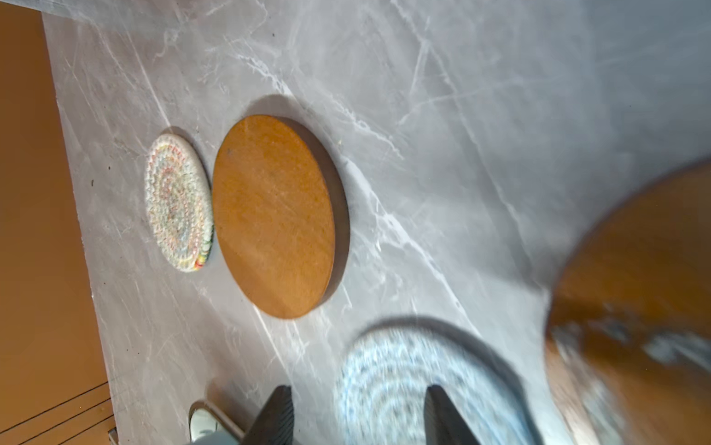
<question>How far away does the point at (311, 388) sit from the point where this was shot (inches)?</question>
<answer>7.7 in.</answer>
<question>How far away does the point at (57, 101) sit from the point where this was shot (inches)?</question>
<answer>18.8 in.</answer>
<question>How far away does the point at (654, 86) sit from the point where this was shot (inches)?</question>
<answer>3.2 in.</answer>
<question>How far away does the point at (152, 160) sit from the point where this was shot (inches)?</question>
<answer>10.5 in.</answer>
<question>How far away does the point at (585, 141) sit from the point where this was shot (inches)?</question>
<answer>3.6 in.</answer>
